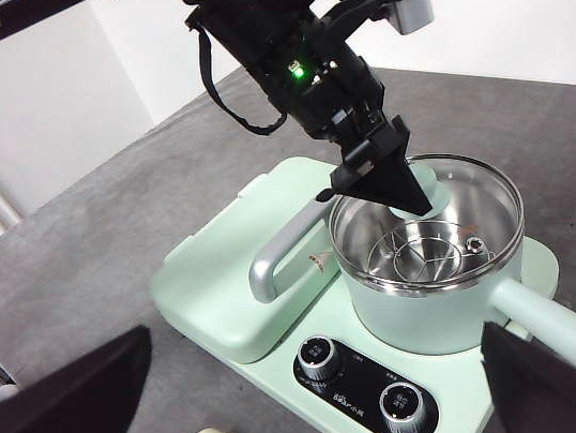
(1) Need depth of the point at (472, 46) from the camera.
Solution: 773 mm.
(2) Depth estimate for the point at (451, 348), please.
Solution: 387 mm.
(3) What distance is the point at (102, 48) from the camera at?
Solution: 1483 mm.
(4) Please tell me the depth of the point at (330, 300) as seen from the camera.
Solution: 474 mm.
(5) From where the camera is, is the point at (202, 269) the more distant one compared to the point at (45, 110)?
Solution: Nope.
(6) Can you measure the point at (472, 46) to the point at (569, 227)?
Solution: 388 mm.
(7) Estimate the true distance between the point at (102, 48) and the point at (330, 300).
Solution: 1306 mm.
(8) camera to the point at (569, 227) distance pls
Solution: 513 mm.
